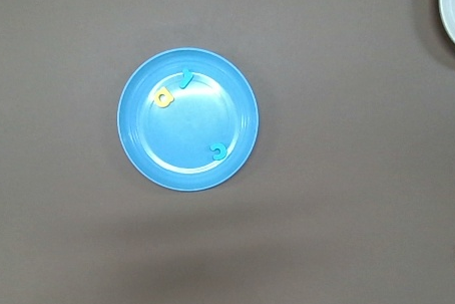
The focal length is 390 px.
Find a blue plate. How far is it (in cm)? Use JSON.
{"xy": [188, 110], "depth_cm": 55.8}
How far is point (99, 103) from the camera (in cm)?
56.0
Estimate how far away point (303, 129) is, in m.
0.569
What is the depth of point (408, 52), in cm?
55.0
